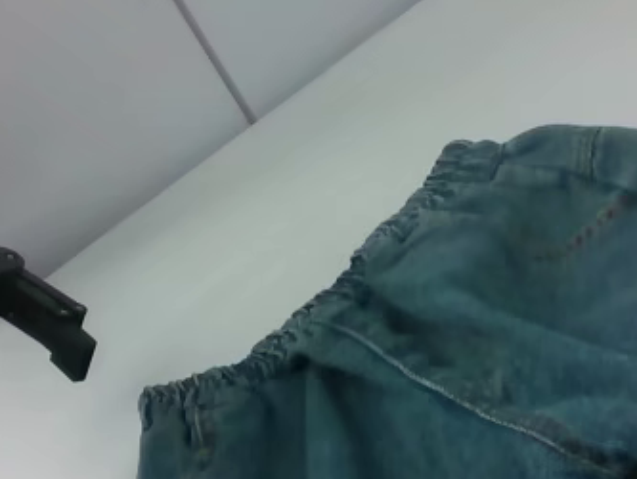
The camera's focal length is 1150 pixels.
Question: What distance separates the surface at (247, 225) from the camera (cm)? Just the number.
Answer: 80.9

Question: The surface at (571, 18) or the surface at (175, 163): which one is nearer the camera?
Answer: surface at (571, 18)

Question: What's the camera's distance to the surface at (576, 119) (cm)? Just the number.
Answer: 67.9

